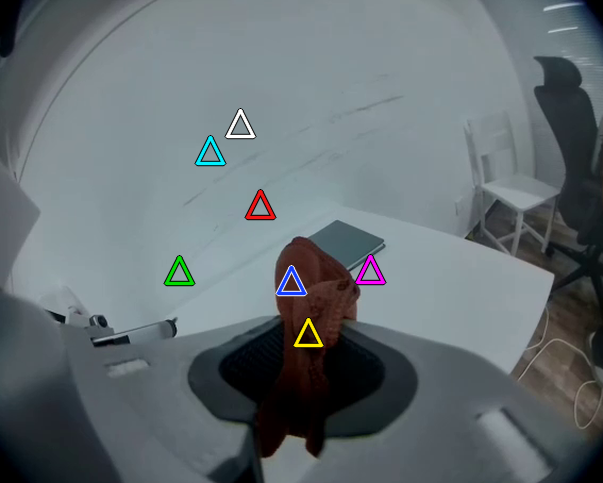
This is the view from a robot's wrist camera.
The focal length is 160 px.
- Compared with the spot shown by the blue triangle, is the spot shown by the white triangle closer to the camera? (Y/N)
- N
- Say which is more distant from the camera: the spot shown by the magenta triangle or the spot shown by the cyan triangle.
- the spot shown by the cyan triangle
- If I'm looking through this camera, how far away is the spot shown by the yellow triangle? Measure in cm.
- 7.2 cm
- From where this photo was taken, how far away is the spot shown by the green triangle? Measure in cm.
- 57.7 cm
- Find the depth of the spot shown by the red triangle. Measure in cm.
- 57.4 cm
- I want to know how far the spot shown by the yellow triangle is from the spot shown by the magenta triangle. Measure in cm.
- 24.6 cm
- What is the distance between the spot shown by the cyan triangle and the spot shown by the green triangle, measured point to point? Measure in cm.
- 49.7 cm
